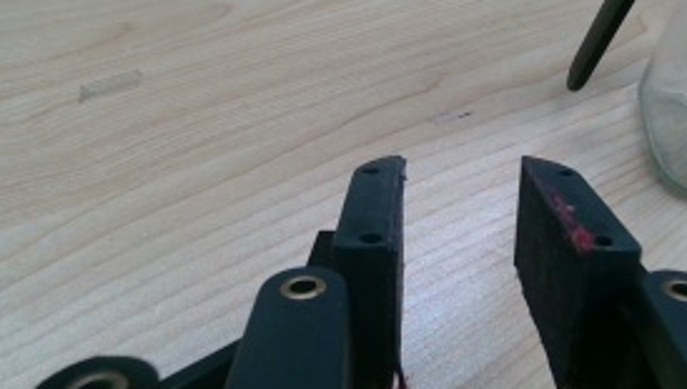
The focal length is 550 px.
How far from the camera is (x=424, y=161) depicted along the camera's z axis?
0.186 meters

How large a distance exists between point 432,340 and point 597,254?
0.078m

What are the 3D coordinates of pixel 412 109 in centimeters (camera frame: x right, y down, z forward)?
(2.7, -3.2, 20.5)

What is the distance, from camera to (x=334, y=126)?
0.197 metres

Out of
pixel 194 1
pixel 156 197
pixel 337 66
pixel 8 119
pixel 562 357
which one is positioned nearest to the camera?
pixel 562 357

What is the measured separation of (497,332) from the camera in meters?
0.141

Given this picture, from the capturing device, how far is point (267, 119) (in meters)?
0.199

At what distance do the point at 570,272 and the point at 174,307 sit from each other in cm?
10.5

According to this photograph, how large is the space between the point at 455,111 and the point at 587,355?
14.2 centimetres

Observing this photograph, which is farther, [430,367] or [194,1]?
[194,1]

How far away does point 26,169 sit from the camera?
0.179m

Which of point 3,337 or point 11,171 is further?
point 11,171

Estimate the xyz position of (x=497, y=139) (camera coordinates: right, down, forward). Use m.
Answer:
(0.057, -0.020, 0.195)

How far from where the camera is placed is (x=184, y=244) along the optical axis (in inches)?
6.30

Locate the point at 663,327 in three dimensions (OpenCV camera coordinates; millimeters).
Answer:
(37, 16, 60)

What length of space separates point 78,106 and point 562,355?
18.3 centimetres

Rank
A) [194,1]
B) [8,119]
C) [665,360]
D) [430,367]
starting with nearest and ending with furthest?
[665,360] → [430,367] → [8,119] → [194,1]

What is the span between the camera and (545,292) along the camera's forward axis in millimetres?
86

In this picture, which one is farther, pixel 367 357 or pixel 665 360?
pixel 367 357

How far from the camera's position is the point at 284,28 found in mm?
242

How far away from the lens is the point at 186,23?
24.0cm

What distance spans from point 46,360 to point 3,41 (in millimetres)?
148

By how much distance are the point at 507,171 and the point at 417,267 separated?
5.3 cm
